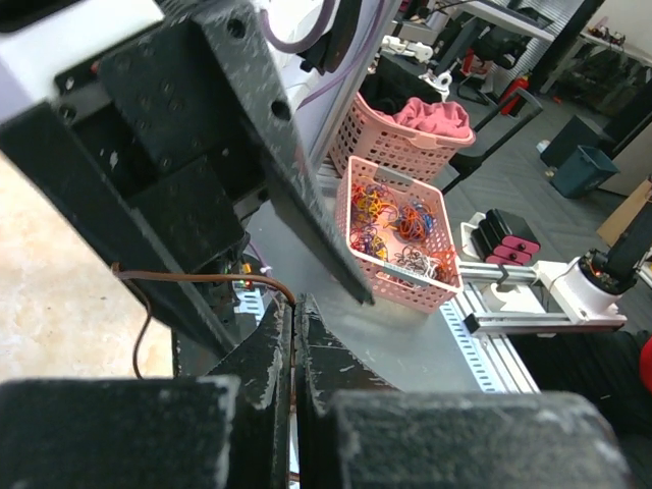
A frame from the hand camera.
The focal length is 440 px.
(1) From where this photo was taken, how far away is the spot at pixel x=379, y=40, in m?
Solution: 0.765 meters
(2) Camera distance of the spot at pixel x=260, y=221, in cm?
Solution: 78.3 centimeters
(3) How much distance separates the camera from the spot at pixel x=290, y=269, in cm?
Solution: 72.9 centimeters
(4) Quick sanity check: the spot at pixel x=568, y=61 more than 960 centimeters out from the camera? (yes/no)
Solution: no
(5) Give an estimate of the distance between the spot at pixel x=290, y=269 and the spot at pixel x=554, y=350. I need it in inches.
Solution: 23.5 inches
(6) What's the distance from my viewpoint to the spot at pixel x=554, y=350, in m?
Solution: 0.938 meters
